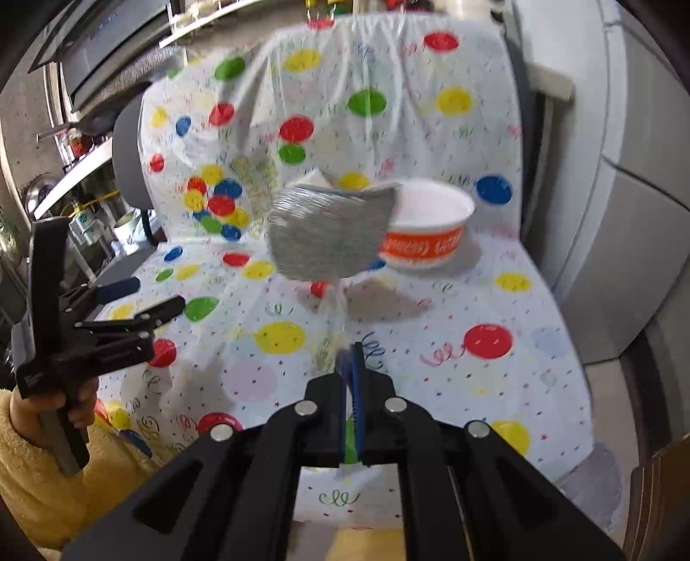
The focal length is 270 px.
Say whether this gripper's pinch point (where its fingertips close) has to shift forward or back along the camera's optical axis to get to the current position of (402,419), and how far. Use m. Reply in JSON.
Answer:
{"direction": "back", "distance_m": 0.059}

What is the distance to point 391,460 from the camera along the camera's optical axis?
6.5 centimetres

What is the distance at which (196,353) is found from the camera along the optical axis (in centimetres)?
23.6

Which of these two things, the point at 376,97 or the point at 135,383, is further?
the point at 376,97

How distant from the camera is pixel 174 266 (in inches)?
15.44

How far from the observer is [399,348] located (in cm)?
23.3

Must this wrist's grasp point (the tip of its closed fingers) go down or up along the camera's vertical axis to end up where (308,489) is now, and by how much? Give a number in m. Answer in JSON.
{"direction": "down", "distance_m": 0.109}

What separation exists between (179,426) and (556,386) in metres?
0.341

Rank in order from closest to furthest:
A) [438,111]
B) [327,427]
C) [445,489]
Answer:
[445,489], [327,427], [438,111]

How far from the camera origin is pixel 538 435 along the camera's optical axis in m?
0.144

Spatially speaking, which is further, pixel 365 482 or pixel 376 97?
pixel 376 97

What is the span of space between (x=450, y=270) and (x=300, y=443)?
0.935 ft

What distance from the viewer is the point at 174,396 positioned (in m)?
0.208

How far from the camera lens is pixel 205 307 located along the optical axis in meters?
0.288

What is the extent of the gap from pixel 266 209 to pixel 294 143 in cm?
12.8

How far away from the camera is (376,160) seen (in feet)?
1.110

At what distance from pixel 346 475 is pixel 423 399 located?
8.4 cm

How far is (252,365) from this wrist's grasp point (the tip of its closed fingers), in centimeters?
13.5

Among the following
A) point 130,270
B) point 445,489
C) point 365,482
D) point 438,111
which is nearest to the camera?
point 445,489

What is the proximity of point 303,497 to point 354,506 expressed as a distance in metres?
0.039

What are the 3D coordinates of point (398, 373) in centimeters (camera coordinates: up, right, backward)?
(-7.0, 4.5, -21.5)

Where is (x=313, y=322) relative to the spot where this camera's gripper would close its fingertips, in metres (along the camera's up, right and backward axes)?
(0.005, -0.032, -0.135)

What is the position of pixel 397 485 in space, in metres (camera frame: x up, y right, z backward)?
(-0.136, 0.037, -0.148)

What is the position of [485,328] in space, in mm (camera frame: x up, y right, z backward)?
(-37, 137, -232)

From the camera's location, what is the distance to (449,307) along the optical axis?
0.261 metres

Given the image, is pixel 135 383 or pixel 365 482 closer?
pixel 365 482

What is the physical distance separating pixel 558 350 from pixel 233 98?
50.9 centimetres
